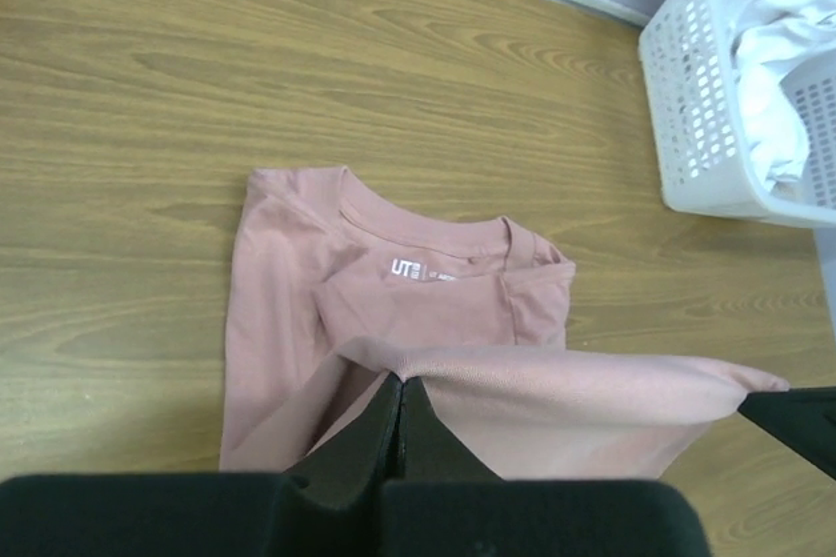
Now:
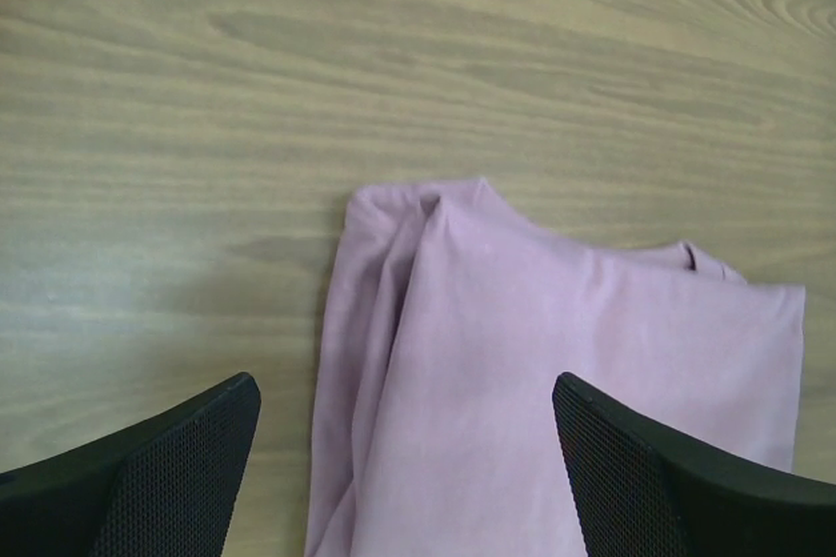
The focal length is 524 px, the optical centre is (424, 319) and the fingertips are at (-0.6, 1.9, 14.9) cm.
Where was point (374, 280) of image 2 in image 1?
[269, 235]
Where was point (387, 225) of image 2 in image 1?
[276, 197]
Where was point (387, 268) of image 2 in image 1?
[277, 222]
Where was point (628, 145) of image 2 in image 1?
[450, 146]
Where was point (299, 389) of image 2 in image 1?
[212, 313]
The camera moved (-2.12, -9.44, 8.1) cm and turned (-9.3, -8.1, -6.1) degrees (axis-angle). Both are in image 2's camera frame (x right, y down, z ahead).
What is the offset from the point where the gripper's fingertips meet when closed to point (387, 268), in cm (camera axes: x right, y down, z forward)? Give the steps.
Match in image 1: (277, 222)
Lens distortion: small
Corrected for the turn = (277, 222) rotated by (9.3, 8.1, 6.1) degrees = (365, 123)
Disparity in y = 123 - 268 = -145 px
Pixels from centre = 123 - 319 = -196 px
Depth = (focal length * move down - pixels from centre * move ahead) / disparity = (524 * (-9.44) - (-196) * 8.1) / (-145) = (-4946.56 - (-1587.6)) / (-145) = -3358.96 / (-145) = 23.2 cm
Right of the camera = (x - centre x) * depth / focal length = (387 - 424) * 23.2 / 524 = -1.6 cm
Down from the camera = (y - centre y) * depth / focal length = (268 - 319) * 23.2 / 524 = -2.3 cm
Offset = (right, down, depth) - fingertips = (-1.6, -2.3, 23.2) - (-0.6, 1.9, 14.9) = (-1.0, -4.2, 8.3) cm
Is that point where the fingertips would close? no
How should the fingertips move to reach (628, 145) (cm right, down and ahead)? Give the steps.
Match in image 1: (450, 146)
Lens distortion: small
Corrected for the turn = (450, 146) rotated by (9.3, 8.1, 6.1) degrees = (555, 49)
Disparity in y = 49 - 145 = -96 px
Pixels from centre = 49 - 319 = -270 px
Depth = (focal length * move down - pixels from centre * move ahead) / disparity = (524 * (-9.44) - (-270) * 8.1) / (-96) = (-4946.56 - (-2187)) / (-96) = -2759.56 / (-96) = 28.7 cm
Right of the camera = (x - centre x) * depth / focal length = (628 - 424) * 28.7 / 524 = 11.2 cm
Down from the camera = (y - centre y) * depth / focal length = (145 - 319) * 28.7 / 524 = -9.5 cm
Offset = (right, down, depth) - fingertips = (11.2, -9.5, 28.7) - (-0.6, 1.9, 14.9) = (11.8, -11.4, 13.8) cm
Is that point where the fingertips would close? no
